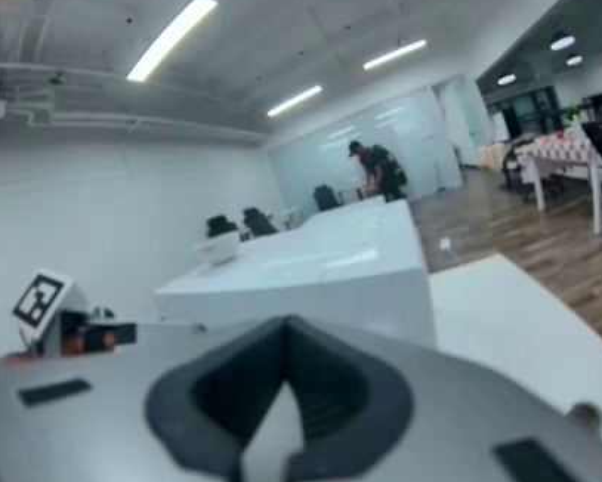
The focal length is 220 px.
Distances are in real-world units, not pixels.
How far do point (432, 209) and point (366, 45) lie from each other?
3728 millimetres

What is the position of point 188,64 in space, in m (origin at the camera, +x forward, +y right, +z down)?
(2.798, -1.923, -2.991)

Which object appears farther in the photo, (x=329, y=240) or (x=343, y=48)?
(x=343, y=48)

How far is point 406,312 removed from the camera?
194 mm

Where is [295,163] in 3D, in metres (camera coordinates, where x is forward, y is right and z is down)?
(5.553, -0.142, -2.027)

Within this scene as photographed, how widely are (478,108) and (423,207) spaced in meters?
2.710

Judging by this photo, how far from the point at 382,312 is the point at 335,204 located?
5.259 meters

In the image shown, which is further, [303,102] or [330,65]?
[303,102]

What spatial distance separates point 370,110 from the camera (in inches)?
176.05

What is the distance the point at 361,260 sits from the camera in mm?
240

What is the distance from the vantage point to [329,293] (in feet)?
0.737

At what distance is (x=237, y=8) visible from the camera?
6.599 ft

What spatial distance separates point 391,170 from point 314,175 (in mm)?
2567

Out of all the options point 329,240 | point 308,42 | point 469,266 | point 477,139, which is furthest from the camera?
point 477,139

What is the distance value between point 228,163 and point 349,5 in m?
3.958

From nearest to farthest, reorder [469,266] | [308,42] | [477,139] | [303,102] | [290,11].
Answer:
[469,266], [290,11], [308,42], [477,139], [303,102]

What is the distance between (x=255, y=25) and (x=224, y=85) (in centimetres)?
168.5

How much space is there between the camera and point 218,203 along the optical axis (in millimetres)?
4133

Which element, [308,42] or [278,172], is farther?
[278,172]

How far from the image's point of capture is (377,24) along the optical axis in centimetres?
296.8

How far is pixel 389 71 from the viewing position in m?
4.030

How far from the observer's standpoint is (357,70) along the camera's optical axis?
4244 mm

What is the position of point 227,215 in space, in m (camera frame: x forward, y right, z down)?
(4.292, -1.488, -0.504)
